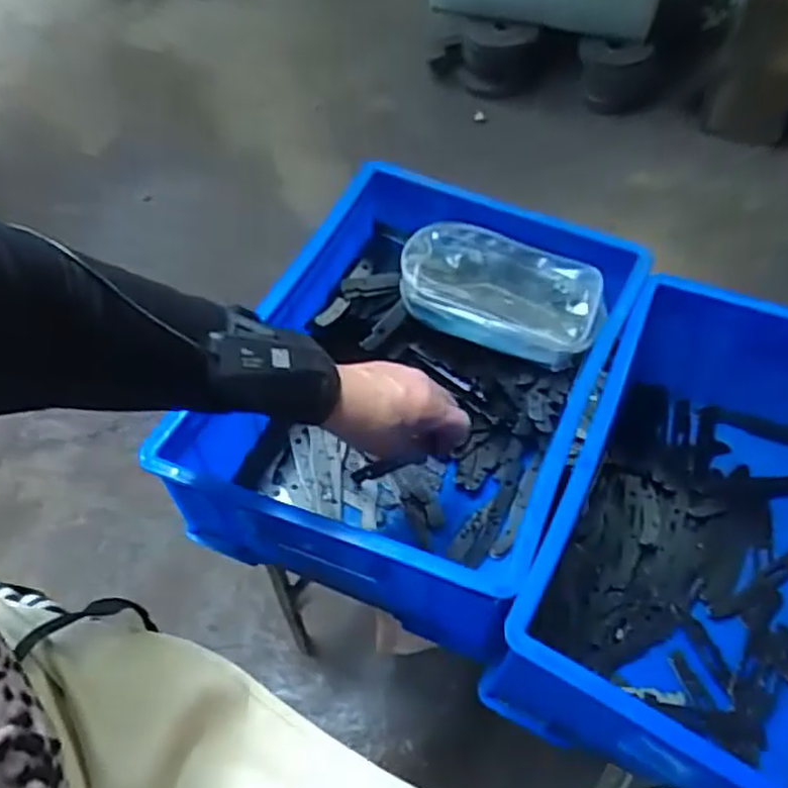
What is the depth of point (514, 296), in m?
0.675
